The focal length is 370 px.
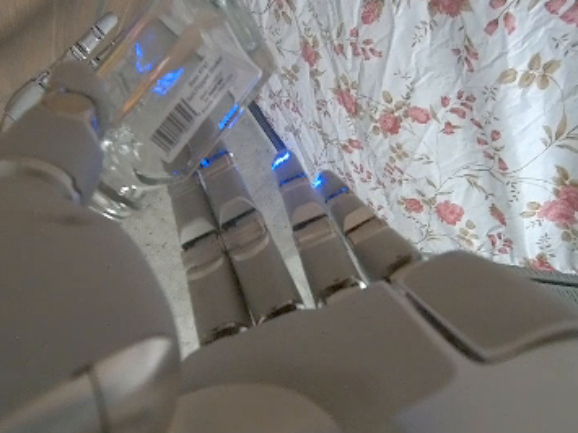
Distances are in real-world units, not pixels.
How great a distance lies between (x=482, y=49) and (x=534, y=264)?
43.3 centimetres

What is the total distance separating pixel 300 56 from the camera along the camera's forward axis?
0.768 metres

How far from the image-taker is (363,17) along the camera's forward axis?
24.01 inches

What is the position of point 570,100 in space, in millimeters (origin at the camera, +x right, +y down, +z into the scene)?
(370, -141, 502)

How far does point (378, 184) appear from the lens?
90.1 cm

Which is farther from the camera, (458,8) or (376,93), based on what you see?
(376,93)

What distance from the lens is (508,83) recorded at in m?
0.536

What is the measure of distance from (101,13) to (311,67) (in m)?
0.396

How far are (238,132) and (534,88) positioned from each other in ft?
2.439

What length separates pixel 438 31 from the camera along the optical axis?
0.559 meters

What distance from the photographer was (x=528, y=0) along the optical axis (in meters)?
0.455

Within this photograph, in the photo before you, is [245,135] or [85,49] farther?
[245,135]

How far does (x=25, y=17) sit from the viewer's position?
1.371ft

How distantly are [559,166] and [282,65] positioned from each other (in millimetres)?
549

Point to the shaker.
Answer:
[168,87]

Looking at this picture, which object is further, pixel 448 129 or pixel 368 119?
pixel 368 119

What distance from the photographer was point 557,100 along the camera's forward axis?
1.682 ft

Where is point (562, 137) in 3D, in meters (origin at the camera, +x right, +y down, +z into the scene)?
(0.389, -0.103, 0.542)
